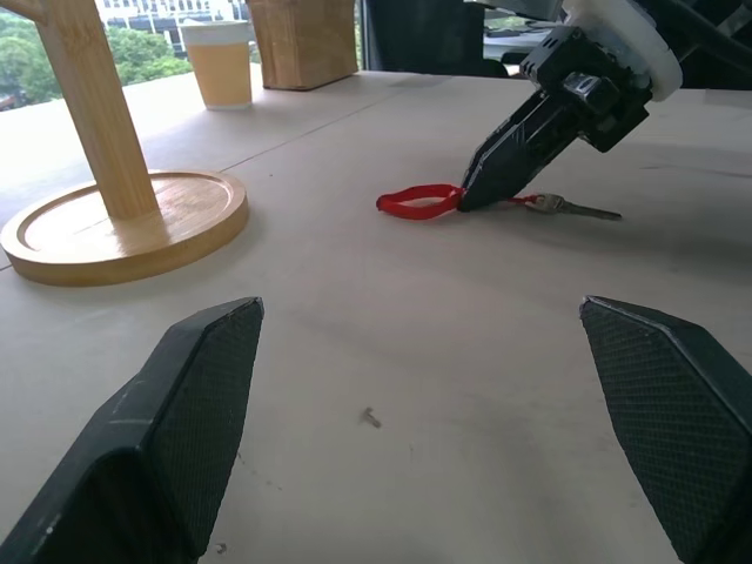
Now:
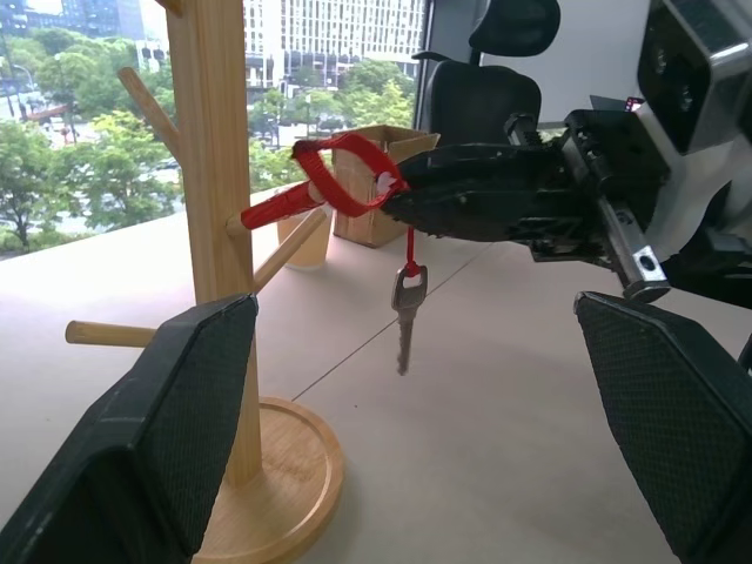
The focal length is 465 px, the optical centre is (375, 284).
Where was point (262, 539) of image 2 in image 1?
[152, 244]
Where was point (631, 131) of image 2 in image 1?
moved
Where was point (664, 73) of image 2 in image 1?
moved
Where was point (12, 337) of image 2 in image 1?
out of view
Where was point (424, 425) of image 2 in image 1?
[342, 179]
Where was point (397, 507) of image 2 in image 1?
[306, 225]
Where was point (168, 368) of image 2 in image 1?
on the gripper
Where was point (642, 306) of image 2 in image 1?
on the gripper
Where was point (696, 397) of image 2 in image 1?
on the gripper
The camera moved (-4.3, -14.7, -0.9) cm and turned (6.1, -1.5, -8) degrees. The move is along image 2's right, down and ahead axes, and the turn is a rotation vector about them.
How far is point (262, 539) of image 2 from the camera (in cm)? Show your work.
Same point in image 1: (152, 244)
Lens distortion: small
Without the rotation = (152, 244) rotated by (-6.1, 1.5, 8) degrees = (172, 264)
Parallax in y = 264 − 539 = -275 px
Pixels from centre = 264 − 284 = -20 px
Depth = (focal length × move down − pixels from centre × move ahead) ÷ parallax = (465 × (-14.7) − (-20) × (-0.9)) ÷ (-275) = (-6835.5 − 18) ÷ (-275) = -6853.5 ÷ (-275) = 24.9 cm
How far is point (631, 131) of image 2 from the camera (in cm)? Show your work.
Same point in image 1: it moved, so can't triangulate
Depth ≈ 16.7 cm
